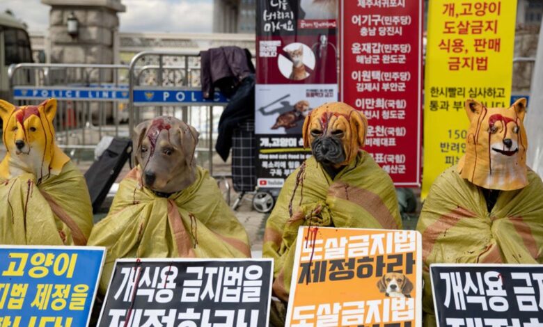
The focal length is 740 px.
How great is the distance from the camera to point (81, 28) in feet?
55.1

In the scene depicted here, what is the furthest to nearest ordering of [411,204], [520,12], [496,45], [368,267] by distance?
[520,12] → [411,204] → [496,45] → [368,267]

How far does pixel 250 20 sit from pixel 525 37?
65.9 feet

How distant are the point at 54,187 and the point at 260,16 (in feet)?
10.5

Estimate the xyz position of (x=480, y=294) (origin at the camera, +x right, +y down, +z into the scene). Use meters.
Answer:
(0.96, 0.60, 3.41)

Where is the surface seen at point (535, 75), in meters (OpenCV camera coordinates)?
(2.36, -0.79, 6.62)

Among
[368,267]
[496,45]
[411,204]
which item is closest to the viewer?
[368,267]

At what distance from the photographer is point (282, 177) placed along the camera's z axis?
718cm

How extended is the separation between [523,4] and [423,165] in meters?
12.9

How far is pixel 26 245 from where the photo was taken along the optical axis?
3.84 metres

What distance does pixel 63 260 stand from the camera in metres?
3.62

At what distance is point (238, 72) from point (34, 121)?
3.59 m

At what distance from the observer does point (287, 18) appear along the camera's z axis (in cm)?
675

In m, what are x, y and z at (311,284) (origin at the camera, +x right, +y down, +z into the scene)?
(0.19, 0.57, 3.50)

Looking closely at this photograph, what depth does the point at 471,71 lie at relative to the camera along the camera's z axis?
632cm

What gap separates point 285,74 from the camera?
6.88m

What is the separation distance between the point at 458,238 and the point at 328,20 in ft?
11.2

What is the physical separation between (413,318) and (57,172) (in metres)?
2.12

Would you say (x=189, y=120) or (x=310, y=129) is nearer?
(x=310, y=129)

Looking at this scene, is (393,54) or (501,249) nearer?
(501,249)

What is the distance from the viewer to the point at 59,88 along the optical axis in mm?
10773

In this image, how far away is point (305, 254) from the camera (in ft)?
12.0

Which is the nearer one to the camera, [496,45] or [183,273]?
[183,273]
